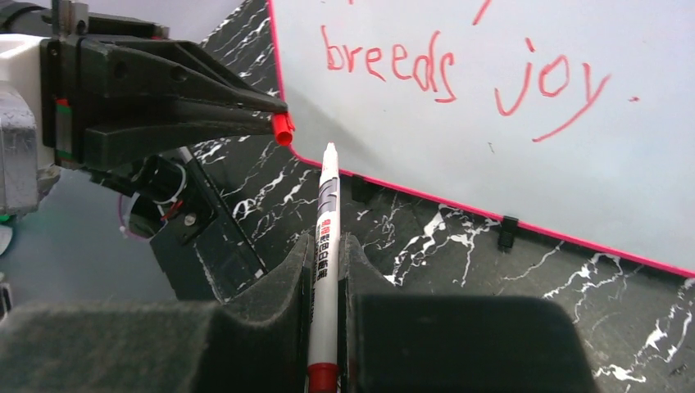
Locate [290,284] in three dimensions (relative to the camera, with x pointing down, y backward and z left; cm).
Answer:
(2.1, -8.9, 1.4)

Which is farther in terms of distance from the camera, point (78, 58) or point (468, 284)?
point (468, 284)

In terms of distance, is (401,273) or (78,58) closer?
(78,58)

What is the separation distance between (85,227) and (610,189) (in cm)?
72.7

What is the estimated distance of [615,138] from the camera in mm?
247

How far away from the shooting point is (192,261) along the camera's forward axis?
1.583 feet

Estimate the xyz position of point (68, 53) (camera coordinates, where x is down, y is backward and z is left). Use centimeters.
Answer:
(-6.4, -15.3, 12.1)

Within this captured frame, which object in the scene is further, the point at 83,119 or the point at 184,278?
the point at 184,278

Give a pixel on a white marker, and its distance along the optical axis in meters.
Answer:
[324, 237], 0.139 meters

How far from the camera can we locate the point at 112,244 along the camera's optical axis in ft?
1.83

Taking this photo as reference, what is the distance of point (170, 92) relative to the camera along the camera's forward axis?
0.619ft

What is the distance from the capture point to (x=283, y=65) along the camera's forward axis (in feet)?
1.24

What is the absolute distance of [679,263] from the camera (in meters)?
0.26

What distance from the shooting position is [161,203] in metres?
0.52

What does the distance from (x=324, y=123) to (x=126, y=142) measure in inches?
9.09

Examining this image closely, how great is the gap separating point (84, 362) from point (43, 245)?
794mm

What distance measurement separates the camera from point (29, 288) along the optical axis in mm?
595

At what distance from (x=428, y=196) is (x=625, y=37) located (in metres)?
0.19
